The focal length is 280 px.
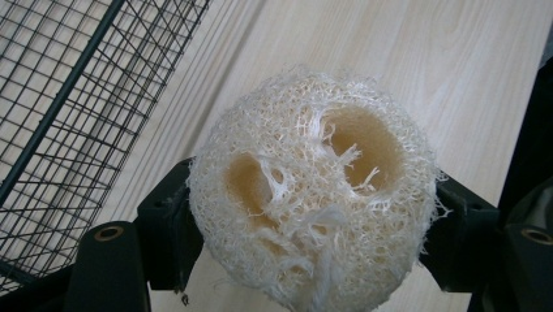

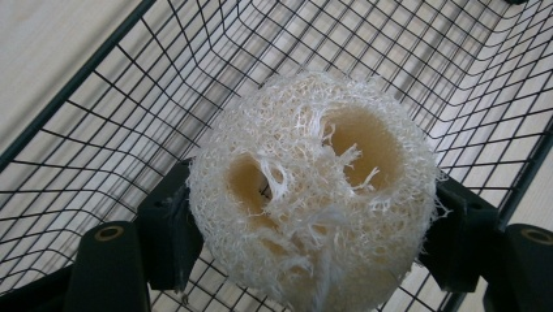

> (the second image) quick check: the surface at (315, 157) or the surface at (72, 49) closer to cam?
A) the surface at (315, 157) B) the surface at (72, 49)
A) the surface at (315, 157)
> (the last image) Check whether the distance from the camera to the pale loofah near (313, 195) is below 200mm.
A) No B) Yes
B) Yes
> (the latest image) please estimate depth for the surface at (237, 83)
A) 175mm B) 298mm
A) 175mm
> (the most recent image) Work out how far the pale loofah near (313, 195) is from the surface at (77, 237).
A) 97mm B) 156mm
B) 156mm
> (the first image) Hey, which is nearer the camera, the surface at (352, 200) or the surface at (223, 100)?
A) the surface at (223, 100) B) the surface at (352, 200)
B) the surface at (352, 200)
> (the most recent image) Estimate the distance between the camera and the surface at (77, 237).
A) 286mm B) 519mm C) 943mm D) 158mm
D) 158mm
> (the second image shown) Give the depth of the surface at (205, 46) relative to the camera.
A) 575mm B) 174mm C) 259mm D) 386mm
B) 174mm
